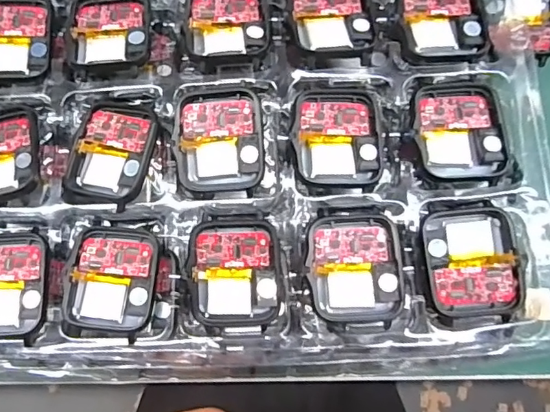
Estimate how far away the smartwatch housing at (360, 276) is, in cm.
20.8
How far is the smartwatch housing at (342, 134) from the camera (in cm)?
21.7
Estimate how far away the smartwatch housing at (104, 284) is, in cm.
21.3
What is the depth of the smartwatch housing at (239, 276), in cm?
20.9
